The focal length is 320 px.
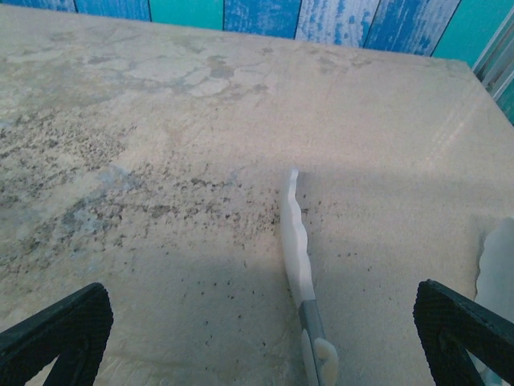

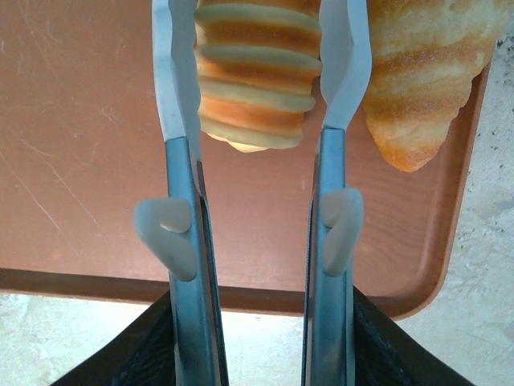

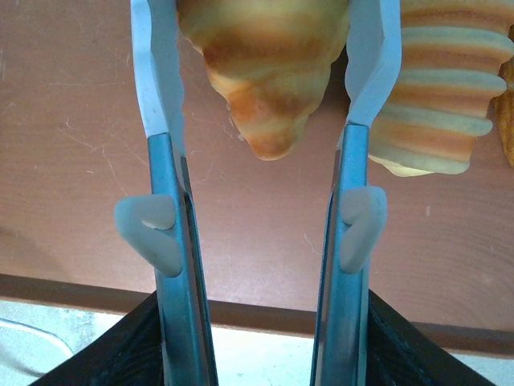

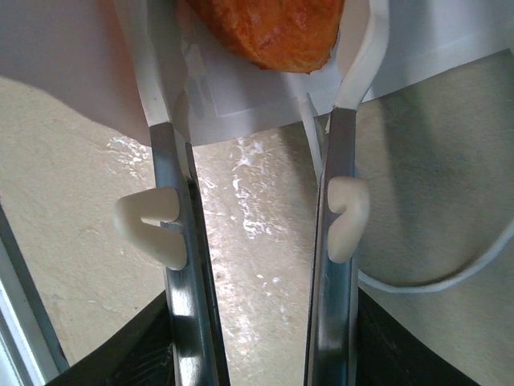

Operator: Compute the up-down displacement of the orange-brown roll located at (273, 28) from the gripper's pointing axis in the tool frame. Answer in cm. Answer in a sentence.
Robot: Nudge it 7.3 cm up.
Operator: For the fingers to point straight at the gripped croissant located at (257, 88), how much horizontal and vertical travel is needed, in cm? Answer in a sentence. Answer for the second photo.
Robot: You'd go 0.2 cm left and 4.8 cm up.
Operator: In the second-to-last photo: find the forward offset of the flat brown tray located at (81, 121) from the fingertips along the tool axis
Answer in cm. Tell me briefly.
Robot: About 10.6 cm, forward only.
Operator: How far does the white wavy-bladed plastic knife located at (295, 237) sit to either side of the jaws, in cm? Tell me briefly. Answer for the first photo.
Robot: Something like 1.9 cm right.
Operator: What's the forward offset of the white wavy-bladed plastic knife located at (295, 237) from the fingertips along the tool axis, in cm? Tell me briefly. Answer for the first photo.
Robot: 7.2 cm more.
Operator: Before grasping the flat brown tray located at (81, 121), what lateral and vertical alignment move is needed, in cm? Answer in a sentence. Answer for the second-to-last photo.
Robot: Shift 10.4 cm left and 2.6 cm up.
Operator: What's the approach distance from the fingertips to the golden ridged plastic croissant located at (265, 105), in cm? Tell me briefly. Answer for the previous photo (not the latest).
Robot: 6.7 cm along the approach axis.
